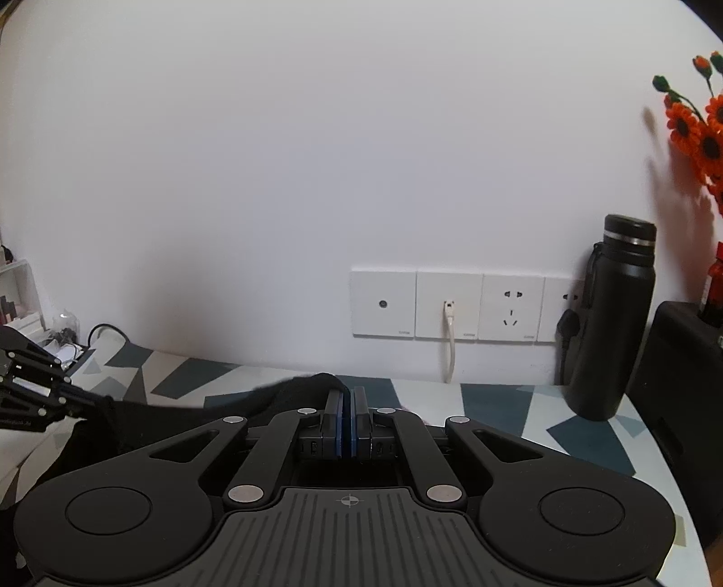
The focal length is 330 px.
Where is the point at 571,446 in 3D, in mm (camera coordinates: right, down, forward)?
(258, 151, 302)

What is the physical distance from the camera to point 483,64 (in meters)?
0.31

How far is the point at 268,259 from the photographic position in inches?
18.49

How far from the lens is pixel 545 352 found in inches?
16.58

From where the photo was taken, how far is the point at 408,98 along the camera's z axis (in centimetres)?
34.3

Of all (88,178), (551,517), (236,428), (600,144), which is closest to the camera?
(551,517)

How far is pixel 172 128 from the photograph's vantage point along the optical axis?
42.0 centimetres

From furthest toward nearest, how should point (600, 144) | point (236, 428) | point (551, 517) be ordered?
point (600, 144) > point (236, 428) > point (551, 517)

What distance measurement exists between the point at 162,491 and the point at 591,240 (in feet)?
1.61

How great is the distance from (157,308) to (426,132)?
52.7 cm

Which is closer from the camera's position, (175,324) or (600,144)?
(600,144)

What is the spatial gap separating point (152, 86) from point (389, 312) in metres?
0.54

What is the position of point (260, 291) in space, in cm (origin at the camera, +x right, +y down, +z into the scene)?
(-12.7, -3.4, 49.1)

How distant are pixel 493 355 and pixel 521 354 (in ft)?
0.14

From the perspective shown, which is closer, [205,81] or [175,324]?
[205,81]

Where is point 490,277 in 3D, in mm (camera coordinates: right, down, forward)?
(185, -48, 405)

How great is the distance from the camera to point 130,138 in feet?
1.45

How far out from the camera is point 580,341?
14.12 inches

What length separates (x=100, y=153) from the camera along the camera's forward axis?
46.4 centimetres

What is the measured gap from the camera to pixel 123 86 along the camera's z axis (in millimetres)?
406

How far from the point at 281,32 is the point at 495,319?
492 mm

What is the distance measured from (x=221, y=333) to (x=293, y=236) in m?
0.21

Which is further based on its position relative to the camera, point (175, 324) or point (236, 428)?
point (175, 324)
